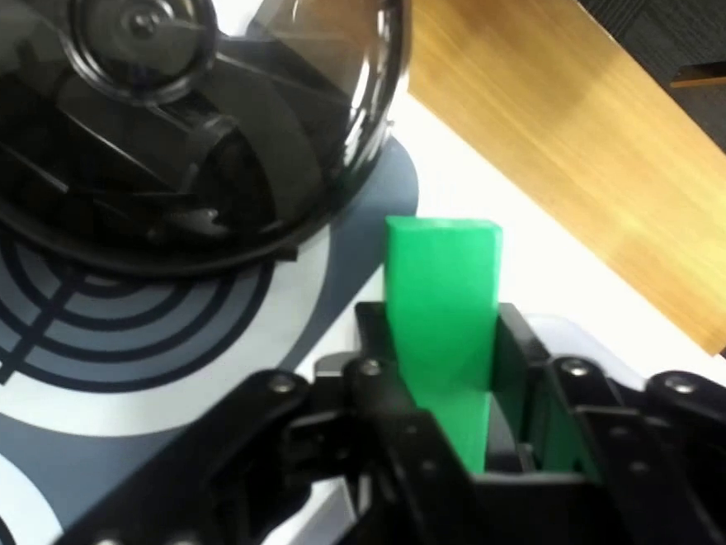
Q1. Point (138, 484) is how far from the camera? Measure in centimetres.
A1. Estimated at 9.1cm.

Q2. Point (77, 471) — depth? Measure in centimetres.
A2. 17.6cm, roughly.

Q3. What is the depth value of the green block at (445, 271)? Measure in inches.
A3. I'd say 6.2in.

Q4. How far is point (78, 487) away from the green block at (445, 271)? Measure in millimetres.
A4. ~126mm

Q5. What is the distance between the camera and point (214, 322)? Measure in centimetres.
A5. Point (214, 322) sits about 17.0cm away.

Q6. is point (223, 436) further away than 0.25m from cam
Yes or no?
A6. no

